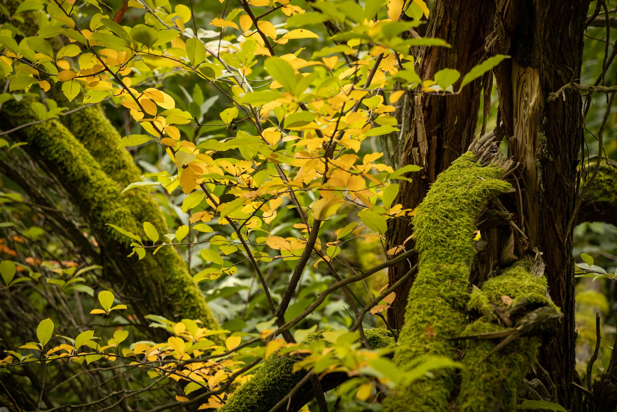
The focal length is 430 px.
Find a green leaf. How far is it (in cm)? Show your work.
Position in the image: (482, 68)
Endpoints: (458, 89), (508, 55)
Size in pixels = √((508 - 458)² + (89 - 55)²) = 60 px
Real size ≈ 7.5 cm
Distance = focal length · real size / size in pixels = 430 · 7.5 / 60 = 53.8 cm
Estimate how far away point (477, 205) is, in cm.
71.6
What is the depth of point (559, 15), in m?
0.773
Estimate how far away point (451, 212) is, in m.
0.713
